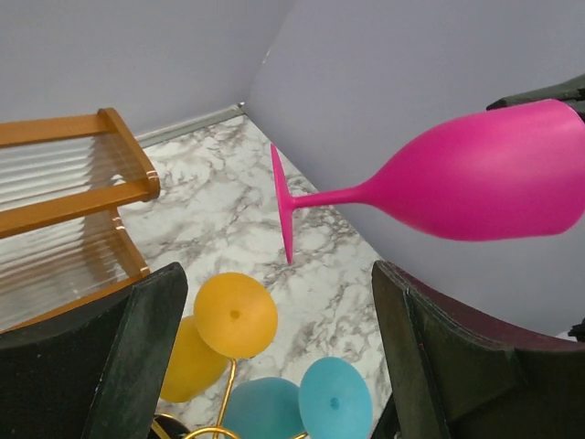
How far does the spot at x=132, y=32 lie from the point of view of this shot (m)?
That's 0.547 m.
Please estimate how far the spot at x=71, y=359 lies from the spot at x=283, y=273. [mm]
Estimated: 670 mm.
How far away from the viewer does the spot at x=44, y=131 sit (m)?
The spot at x=44, y=131 sits about 0.319 m away.
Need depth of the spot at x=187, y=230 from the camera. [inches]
Approximately 26.7 in.
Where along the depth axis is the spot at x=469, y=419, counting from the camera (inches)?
Close to 2.7 in.
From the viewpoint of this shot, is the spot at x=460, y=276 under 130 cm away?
Yes
